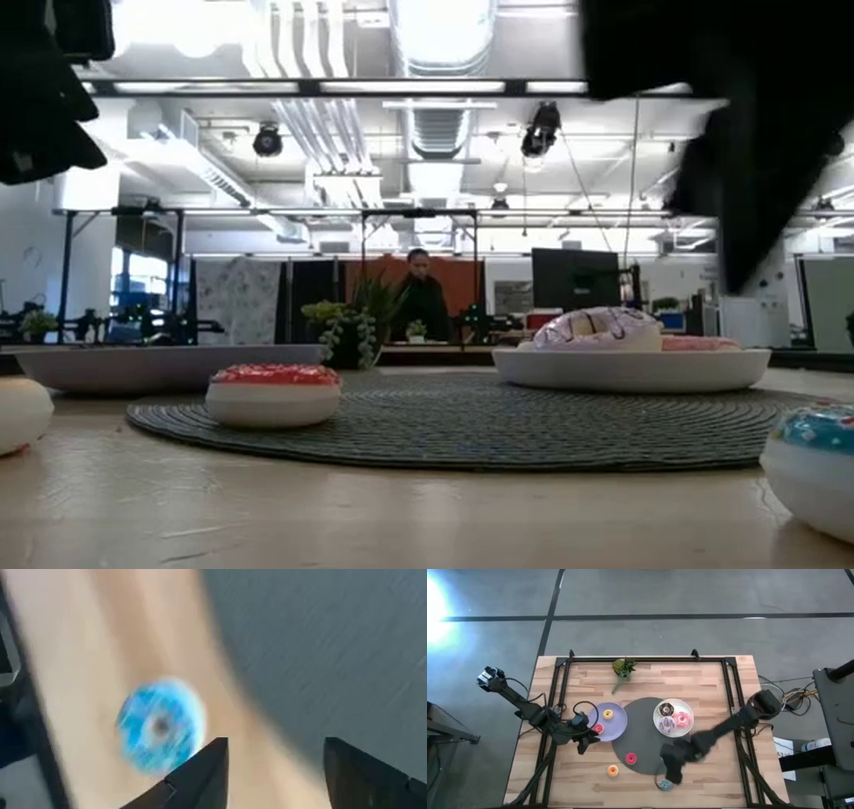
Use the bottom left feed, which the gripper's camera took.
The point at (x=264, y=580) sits 0.159 m from the camera.
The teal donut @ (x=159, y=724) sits 0.187 m from the camera.
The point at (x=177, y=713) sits 0.182 m from the camera.
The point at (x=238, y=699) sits 0.169 m from the camera.
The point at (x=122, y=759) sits 0.205 m from the camera.
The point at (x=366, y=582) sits 0.139 m from the camera.
